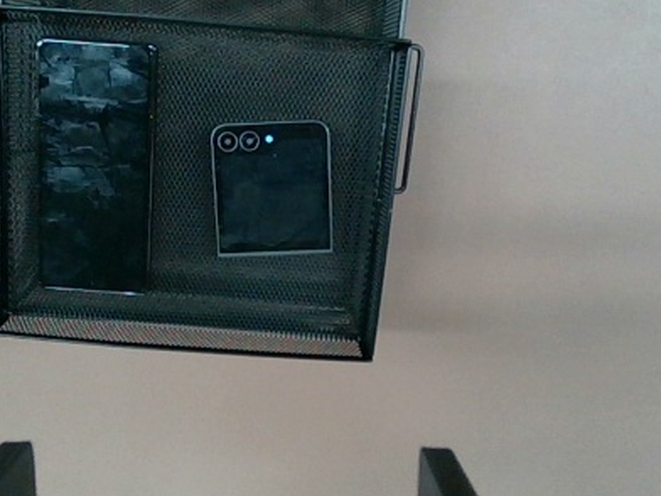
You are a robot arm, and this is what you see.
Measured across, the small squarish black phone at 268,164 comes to nine centimetres.
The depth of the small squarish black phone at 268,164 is forty-eight centimetres.
